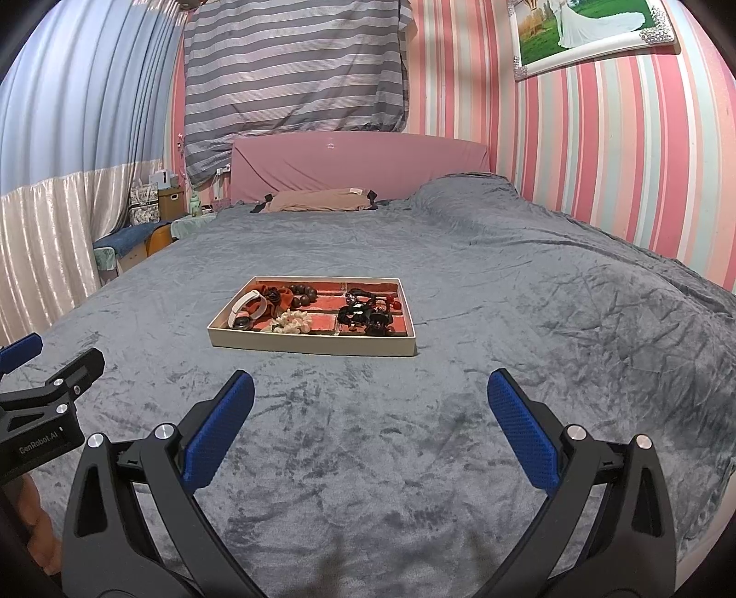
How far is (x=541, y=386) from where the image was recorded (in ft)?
1.129

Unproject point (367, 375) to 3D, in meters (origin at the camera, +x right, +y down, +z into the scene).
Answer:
(-0.001, 0.114, 0.383)

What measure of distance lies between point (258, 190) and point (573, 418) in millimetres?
2176

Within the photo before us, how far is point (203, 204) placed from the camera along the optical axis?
2.031 metres

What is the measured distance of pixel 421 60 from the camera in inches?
65.82

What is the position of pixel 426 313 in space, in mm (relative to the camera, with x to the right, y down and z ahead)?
(116, 40, 556)

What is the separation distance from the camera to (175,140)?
69.56 inches

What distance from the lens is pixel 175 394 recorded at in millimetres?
308

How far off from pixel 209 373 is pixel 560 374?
52.9 cm

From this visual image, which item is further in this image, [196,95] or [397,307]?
[196,95]

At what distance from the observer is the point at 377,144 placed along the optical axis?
1887 mm

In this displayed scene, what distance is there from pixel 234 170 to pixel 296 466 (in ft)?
7.145

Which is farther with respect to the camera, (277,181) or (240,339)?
(277,181)

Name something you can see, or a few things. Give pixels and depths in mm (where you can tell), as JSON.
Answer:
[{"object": "white band", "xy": [246, 307]}, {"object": "cream scrunchie", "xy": [295, 321], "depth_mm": 430}]

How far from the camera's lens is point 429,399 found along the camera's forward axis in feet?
1.113

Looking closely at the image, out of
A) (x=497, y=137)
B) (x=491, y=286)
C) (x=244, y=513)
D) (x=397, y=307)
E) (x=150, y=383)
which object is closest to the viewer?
(x=244, y=513)

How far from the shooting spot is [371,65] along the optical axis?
1597 mm

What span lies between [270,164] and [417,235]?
1.376 meters
